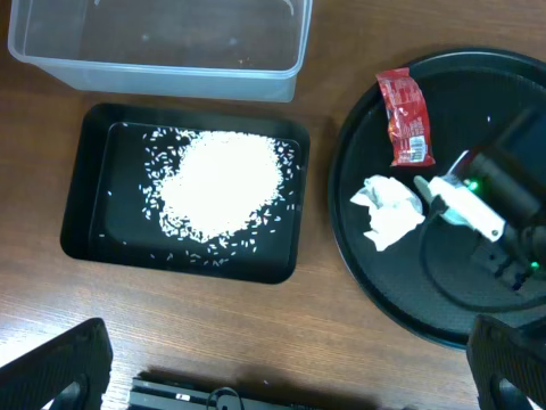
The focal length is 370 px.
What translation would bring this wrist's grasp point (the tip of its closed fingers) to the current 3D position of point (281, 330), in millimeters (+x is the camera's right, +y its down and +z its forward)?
(6, 113, 336)

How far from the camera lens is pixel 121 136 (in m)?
0.479

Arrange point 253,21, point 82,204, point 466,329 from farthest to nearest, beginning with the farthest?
point 253,21 → point 82,204 → point 466,329

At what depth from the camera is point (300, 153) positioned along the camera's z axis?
45.8 cm

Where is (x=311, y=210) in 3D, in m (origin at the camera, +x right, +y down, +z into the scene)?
(0.047, 0.006, 0.450)

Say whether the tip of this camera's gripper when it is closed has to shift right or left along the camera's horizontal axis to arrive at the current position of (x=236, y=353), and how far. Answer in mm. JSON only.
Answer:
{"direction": "left", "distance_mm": 47}

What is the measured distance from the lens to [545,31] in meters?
0.460

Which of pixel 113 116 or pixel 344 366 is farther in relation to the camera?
pixel 113 116

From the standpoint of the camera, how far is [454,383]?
1.338ft

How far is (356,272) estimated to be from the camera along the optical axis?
419 mm

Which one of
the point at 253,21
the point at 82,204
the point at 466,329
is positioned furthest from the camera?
the point at 253,21

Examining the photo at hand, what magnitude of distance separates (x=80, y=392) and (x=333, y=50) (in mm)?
479

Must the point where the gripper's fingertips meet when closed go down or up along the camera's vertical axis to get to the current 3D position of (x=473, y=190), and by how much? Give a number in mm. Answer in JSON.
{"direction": "up", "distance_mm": 44}

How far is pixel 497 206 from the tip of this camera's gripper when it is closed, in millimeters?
213

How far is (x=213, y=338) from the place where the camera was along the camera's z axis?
43.6 cm

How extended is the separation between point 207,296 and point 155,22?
368 mm

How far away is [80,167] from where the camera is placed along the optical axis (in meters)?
0.443

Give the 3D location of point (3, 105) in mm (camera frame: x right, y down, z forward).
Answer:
(-354, -132, 503)

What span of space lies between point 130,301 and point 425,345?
353 mm

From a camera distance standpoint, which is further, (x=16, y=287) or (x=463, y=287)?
(x=16, y=287)

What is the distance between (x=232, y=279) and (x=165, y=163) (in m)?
0.167

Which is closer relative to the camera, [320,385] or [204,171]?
[320,385]

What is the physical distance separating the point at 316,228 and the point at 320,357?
14.9cm

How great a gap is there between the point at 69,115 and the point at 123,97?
0.246ft

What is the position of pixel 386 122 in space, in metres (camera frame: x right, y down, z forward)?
(0.141, -0.103, 0.453)

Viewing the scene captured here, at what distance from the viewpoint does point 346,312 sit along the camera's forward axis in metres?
0.429

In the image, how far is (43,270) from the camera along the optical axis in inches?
18.28
